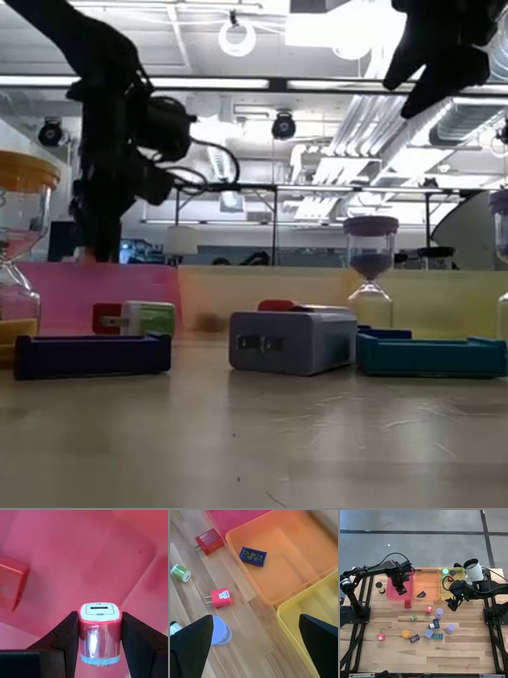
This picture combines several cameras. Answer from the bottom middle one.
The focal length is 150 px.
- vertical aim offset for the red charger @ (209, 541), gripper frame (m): up: 0.045
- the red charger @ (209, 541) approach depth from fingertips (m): 0.298
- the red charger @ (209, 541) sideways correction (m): left: 0.098
